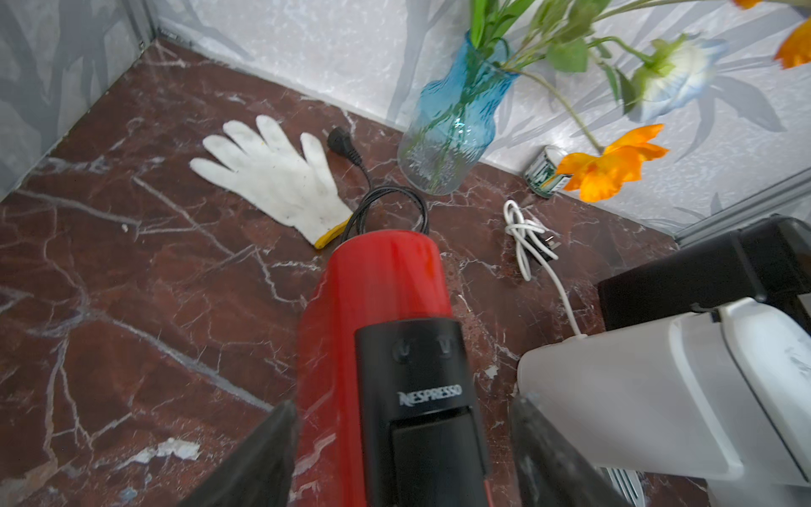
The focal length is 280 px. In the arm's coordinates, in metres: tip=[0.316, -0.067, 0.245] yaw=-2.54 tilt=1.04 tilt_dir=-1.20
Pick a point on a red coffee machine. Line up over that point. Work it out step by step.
Red coffee machine: pixel (377, 298)
Spot straight below the gripper: (371, 417)
Error right in the image ≈ 0.002 m
Error up in the image ≈ 0.054 m
Image right, in the arm's axes = (cos(yaw), sin(yaw)) = (cos(-2.54), sin(-2.54)) = (-0.824, -0.566)
Image up, in the arm's axes = (-sin(yaw), cos(yaw)) = (0.566, -0.824)
Move = error right × image right + error up × image up = 0.002 × (-0.824, -0.566) + 0.054 × (0.566, -0.824) = (0.029, -0.046) m
New position = tip + move = (0.316, -0.067) + (0.029, -0.046) = (0.345, -0.113) m
Length of the move = √(0.029² + (-0.046)²) = 0.054 m
Lined up to begin with (within 0.02 m)? 0.054 ≥ 0.02, so no
